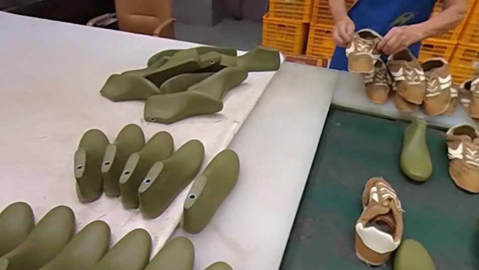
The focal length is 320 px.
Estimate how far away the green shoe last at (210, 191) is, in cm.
74.1
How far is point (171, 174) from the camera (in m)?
0.728
